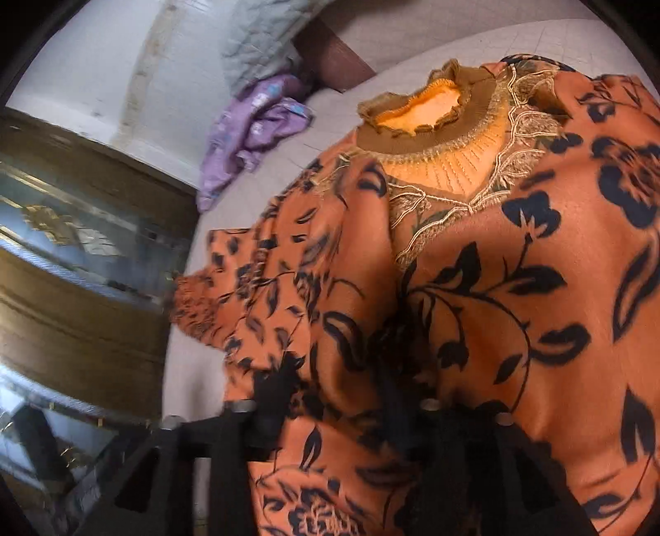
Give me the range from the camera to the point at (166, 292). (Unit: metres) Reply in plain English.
0.85 metres or so.
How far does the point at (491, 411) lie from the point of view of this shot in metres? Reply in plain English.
0.07 metres or so.
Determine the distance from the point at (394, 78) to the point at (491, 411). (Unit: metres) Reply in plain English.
About 0.36 metres, straight-line.
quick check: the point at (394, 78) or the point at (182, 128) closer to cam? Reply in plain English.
That would be the point at (394, 78).
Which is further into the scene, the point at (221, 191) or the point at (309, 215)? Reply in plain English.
The point at (221, 191) lies farther out.
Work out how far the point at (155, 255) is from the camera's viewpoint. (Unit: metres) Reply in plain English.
About 0.83 metres from the camera.
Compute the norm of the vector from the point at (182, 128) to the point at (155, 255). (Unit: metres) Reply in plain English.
Close to 0.53 metres.
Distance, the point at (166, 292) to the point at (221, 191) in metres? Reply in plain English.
That's roughly 0.55 metres.
